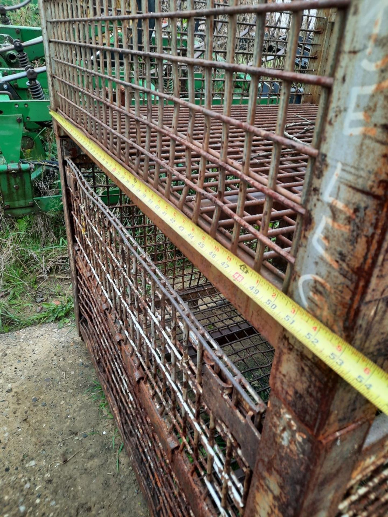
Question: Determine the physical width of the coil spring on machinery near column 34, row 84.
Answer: ~5 cm

